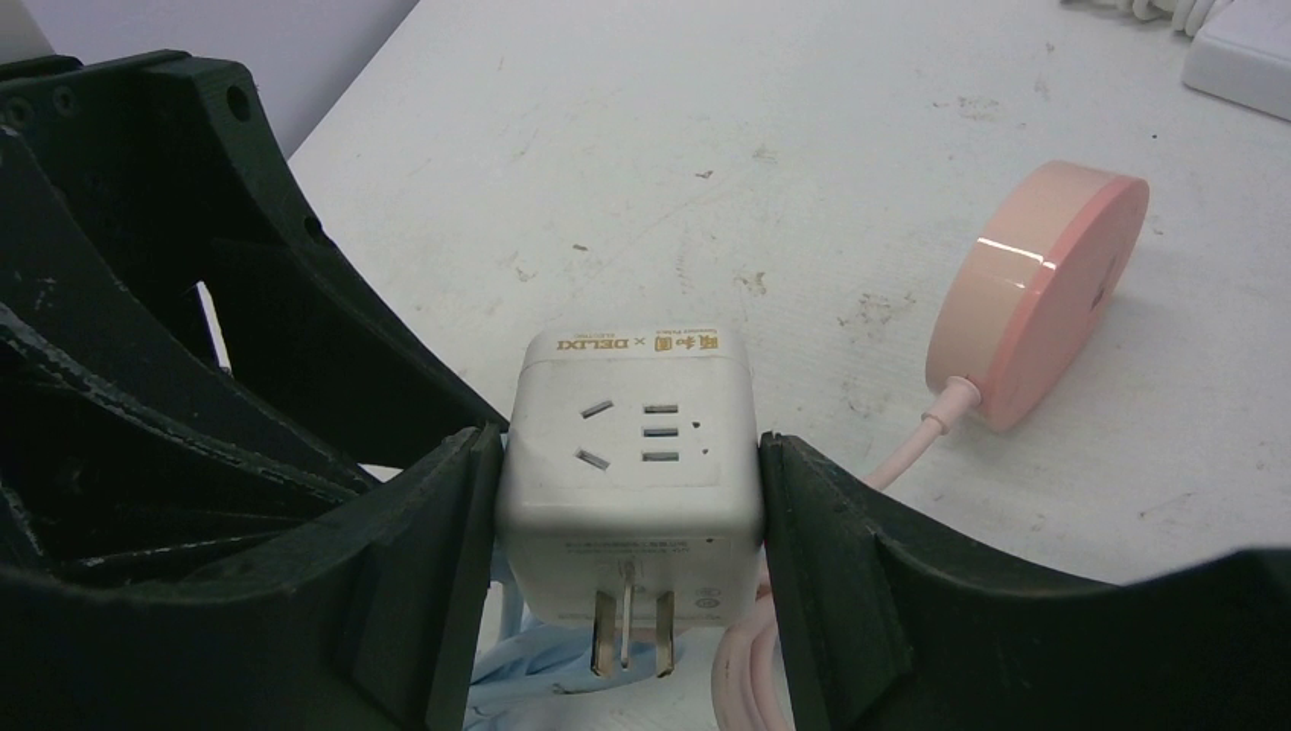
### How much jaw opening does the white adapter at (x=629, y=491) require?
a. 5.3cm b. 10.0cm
a

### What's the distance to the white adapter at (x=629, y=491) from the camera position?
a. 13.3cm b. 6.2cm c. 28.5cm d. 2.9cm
a

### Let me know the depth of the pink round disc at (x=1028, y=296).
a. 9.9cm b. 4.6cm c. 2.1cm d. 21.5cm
d

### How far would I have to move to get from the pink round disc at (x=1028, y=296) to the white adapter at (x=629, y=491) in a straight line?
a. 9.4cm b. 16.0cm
b

